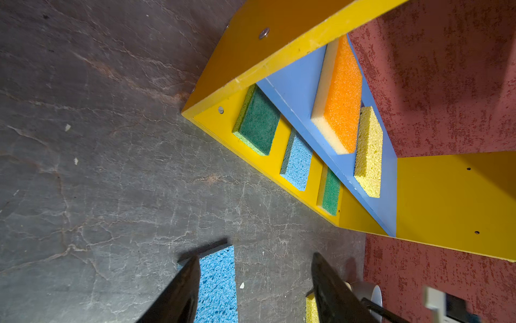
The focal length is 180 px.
lateral offset of the blue sponge at x=294, y=171 from the gripper fingers? (Unit: metres)
=> Right 0.081 m.
How big is the gap between the gripper tips and the green-topped sponge at x=255, y=127? (Unit: metres)
=> 0.220 m.
If the gripper moves 0.2 m in the direction it points, is it still short of the blue sponge at x=294, y=171, or not?
=> Yes.
